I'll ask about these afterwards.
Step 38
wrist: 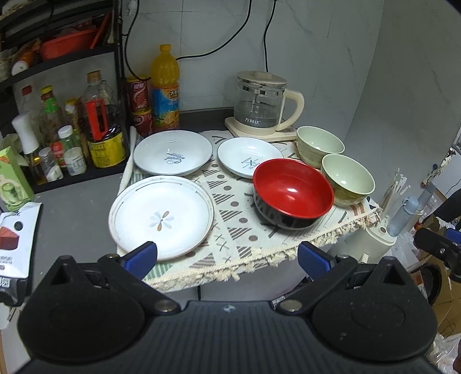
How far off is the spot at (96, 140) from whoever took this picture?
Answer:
41.5 cm.
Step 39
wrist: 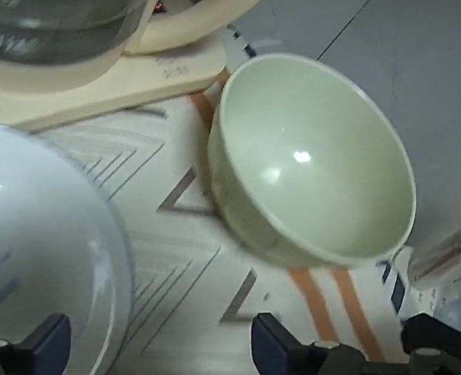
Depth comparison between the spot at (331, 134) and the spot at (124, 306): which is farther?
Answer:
The spot at (331, 134).
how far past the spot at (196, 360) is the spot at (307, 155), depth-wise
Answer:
9.7 cm.
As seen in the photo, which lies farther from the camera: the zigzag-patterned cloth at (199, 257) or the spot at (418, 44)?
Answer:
The spot at (418, 44).
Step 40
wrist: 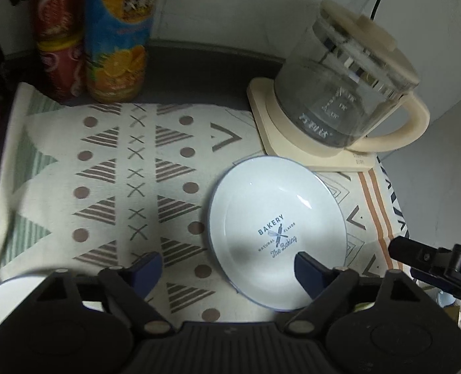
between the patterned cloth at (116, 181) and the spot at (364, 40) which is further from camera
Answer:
The patterned cloth at (116, 181).
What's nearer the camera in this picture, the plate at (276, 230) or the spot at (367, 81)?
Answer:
The spot at (367, 81).
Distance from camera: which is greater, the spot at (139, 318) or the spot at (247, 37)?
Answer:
The spot at (247, 37).
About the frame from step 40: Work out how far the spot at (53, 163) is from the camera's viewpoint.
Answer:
22.5 cm.
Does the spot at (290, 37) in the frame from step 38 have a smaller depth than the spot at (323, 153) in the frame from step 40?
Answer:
No.
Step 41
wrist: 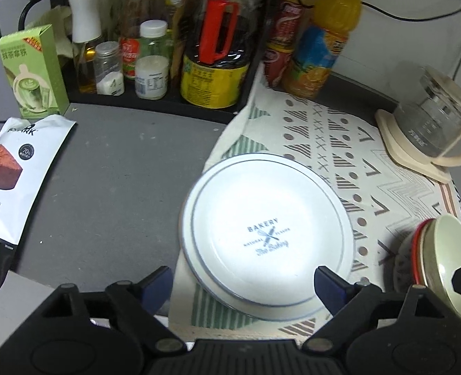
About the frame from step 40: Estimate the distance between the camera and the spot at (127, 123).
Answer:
27.7 cm.
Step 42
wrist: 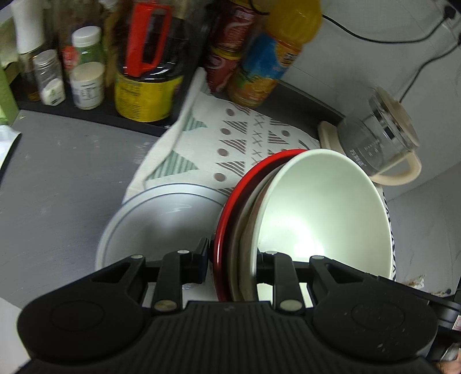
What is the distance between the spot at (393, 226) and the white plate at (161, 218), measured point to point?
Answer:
118.3 cm.
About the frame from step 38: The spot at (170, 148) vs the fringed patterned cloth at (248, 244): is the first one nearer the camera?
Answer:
No.
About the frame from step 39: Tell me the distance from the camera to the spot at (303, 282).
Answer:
32.2 cm.
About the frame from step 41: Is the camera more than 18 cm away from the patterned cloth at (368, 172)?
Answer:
Yes.
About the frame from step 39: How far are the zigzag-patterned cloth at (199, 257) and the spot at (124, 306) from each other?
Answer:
7.3 cm.
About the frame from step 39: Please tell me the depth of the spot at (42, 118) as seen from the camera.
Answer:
26.9 cm.
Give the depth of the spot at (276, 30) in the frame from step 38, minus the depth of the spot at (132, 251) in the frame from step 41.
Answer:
29.0 cm.
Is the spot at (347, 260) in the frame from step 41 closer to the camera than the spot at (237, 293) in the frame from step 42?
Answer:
No.
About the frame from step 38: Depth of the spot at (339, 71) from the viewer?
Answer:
77.9 cm.
